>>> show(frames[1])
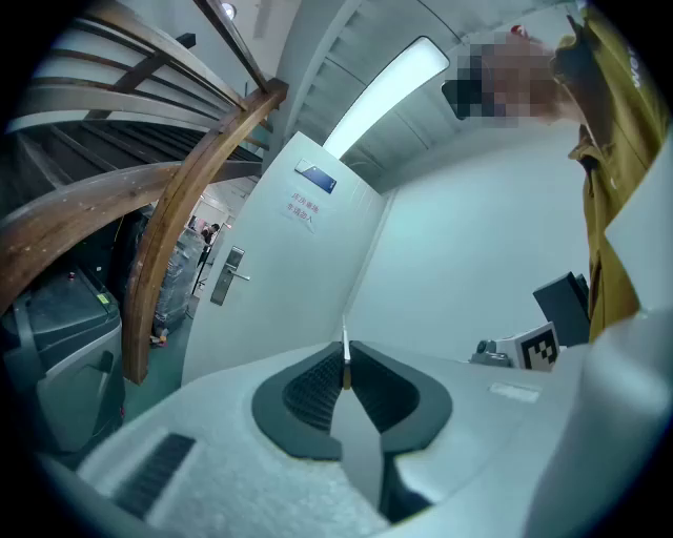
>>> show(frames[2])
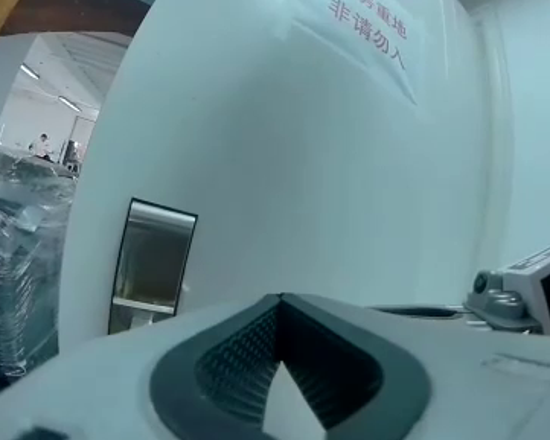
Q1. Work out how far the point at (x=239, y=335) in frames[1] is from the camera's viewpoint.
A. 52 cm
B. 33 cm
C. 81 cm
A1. C

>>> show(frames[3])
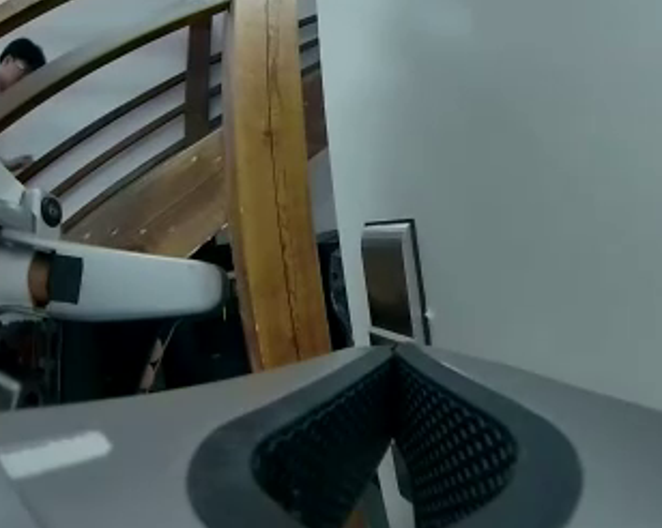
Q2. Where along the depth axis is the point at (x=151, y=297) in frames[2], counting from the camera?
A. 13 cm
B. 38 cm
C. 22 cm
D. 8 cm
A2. C

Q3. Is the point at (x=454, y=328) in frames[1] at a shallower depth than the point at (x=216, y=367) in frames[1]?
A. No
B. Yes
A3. B

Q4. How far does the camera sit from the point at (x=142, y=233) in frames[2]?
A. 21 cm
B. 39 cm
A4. A

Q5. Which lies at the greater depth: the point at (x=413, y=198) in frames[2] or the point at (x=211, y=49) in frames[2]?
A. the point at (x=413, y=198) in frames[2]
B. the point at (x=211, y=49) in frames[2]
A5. A

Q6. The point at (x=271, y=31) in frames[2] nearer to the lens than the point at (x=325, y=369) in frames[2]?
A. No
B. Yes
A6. A

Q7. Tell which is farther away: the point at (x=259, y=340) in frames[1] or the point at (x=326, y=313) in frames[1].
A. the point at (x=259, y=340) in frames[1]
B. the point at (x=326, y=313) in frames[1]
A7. B

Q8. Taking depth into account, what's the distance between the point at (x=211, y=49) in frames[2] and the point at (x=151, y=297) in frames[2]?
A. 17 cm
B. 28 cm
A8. B

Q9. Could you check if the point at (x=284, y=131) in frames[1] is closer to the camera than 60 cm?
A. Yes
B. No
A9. B

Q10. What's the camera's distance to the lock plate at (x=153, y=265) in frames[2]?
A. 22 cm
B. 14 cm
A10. A

